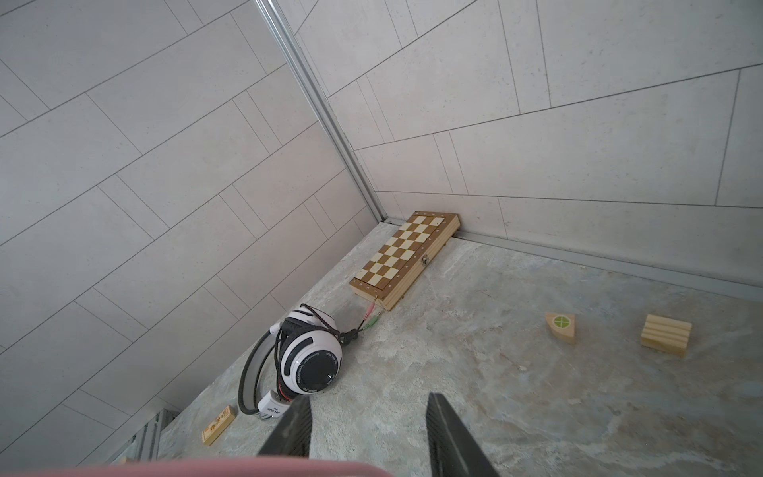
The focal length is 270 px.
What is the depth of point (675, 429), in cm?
22.6
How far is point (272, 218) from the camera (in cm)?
69.0
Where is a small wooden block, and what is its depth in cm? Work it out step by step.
Location: (666, 333)
Edge pixels: (662, 350), (669, 318)
Size in pixels = sqrt((669 - 662)^2 + (350 - 318)^2) = 33 px
Real size ≈ 3.1 cm
Distance = focal length * real size / size in pixels = 270 * 3.1 / 33 = 25.4 cm
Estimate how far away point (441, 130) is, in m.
0.468
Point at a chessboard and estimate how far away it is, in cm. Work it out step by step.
Location: (396, 265)
Edge pixels: (367, 299), (441, 213)
Size in pixels = sqrt((441 - 367)^2 + (299 - 213)^2) = 113 px
Real size ≈ 24.1 cm
Distance = focal length * real size / size in pixels = 270 * 24.1 / 113 = 57.6 cm
